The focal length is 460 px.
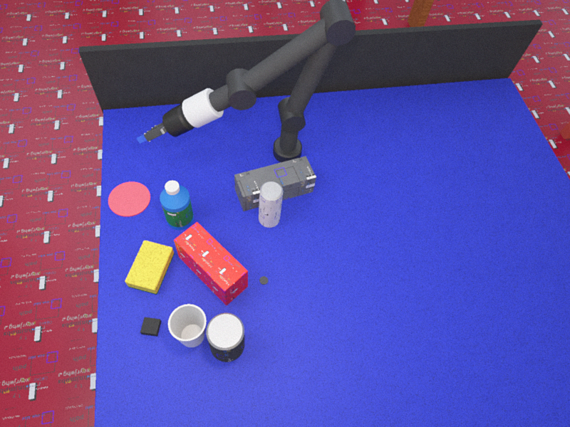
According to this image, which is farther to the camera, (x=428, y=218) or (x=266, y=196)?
(x=428, y=218)

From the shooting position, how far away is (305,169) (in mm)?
1150

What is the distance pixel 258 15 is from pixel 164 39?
1.900 ft

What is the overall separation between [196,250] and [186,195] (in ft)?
0.444

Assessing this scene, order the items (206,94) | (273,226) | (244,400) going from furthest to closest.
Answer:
(273,226) → (206,94) → (244,400)

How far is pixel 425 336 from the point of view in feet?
3.359

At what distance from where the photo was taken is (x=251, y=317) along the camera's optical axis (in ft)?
3.341

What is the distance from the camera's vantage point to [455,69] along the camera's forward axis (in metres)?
1.428

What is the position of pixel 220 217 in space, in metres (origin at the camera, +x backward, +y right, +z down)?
(-1.142, -0.161, 0.010)

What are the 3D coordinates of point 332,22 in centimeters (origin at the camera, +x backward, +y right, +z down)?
(-87.8, 9.1, -36.8)

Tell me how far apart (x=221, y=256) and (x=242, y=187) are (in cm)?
20.1

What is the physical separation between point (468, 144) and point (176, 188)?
33.31 inches

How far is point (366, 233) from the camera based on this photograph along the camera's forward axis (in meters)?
1.149

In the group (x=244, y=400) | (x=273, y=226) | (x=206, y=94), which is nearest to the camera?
(x=244, y=400)

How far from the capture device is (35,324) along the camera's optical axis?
67.46 inches

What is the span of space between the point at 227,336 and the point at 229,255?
0.602 ft

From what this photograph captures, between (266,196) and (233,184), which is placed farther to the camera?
(233,184)

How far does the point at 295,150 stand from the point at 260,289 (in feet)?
1.286

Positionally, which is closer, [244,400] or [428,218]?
[244,400]

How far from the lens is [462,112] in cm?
138.4

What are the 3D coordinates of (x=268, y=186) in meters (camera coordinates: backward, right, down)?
(-1.039, -0.036, -0.062)

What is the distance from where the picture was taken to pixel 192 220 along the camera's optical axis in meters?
1.119

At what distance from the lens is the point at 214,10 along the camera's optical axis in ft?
8.884
